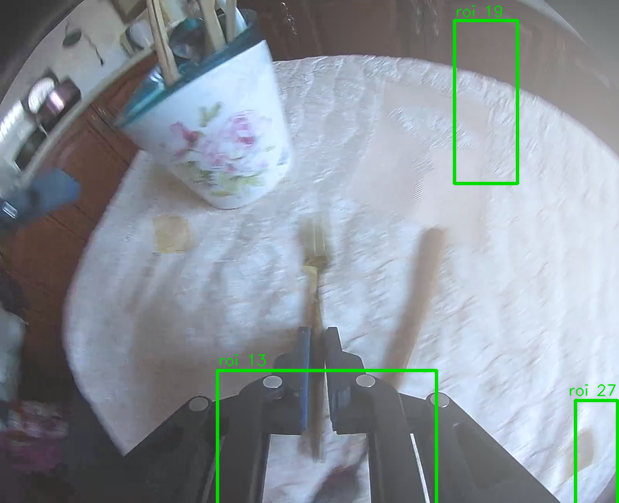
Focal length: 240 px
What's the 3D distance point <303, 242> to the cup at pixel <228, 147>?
~76 mm

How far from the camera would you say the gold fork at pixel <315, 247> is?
~147 mm

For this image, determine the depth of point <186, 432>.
~52 mm

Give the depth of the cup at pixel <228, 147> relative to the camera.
~118 mm

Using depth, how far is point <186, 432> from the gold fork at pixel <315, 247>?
~121 mm

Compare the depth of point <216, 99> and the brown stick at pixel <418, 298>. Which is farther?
The brown stick at pixel <418, 298>

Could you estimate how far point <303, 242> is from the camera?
~151 mm

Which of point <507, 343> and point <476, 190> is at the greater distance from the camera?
Point <476, 190>

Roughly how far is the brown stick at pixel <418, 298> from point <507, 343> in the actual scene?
~62 mm

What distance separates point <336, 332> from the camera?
~113 mm

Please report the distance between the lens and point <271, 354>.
~129 mm

